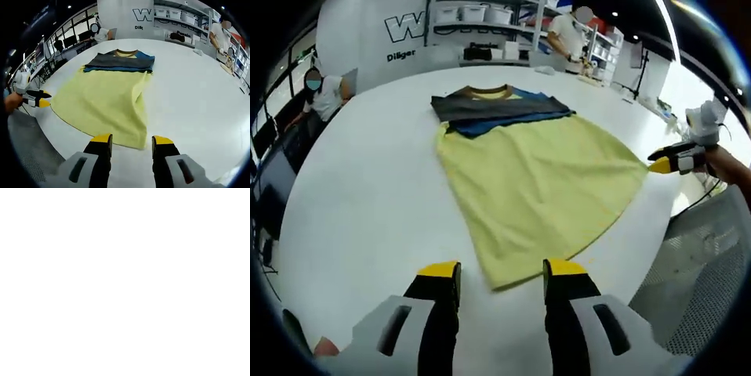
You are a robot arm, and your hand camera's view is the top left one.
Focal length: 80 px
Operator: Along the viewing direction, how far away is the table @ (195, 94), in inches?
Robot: 7.6 in
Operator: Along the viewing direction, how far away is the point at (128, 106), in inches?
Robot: 6.8 in
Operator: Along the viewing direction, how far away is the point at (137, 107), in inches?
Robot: 7.0 in
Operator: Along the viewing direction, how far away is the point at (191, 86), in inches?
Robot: 8.6 in
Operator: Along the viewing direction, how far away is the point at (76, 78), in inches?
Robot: 11.2 in
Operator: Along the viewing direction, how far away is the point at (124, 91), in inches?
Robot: 8.4 in
